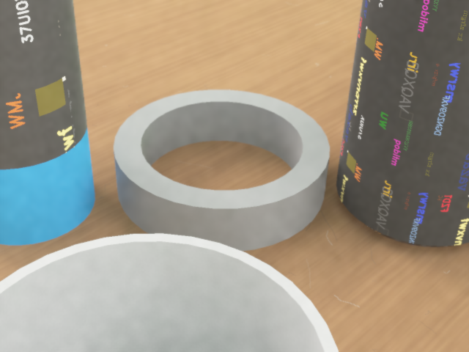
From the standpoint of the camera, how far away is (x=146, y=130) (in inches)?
12.95

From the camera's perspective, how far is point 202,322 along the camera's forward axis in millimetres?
182

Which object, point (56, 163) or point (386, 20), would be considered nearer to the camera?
point (386, 20)

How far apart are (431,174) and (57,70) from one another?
152 millimetres

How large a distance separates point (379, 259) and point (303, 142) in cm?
6.6

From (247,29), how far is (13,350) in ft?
1.170

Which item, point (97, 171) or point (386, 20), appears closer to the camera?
point (386, 20)

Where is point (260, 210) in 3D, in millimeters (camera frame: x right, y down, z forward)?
(11, 14, 285)

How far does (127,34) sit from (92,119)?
0.113 m

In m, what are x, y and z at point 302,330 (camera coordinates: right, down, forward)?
(0.016, 0.035, 0.157)

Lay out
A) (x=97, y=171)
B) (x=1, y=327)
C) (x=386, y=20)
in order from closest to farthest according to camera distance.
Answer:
1. (x=1, y=327)
2. (x=386, y=20)
3. (x=97, y=171)

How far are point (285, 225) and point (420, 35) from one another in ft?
0.326

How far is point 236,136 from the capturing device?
0.364 meters

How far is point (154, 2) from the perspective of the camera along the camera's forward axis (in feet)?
1.703

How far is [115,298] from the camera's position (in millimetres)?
179

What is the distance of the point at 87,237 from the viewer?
0.300 meters

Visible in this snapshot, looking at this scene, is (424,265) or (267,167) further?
(267,167)

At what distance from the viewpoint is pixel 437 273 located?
0.944 feet

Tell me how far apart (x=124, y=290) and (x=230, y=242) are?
11.6 cm

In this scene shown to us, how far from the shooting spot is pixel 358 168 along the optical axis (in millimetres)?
295

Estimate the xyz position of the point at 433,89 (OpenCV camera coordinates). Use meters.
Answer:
(0.073, -0.032, 0.252)

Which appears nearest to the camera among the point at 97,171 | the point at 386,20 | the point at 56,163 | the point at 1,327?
the point at 1,327

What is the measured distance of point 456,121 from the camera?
257 mm
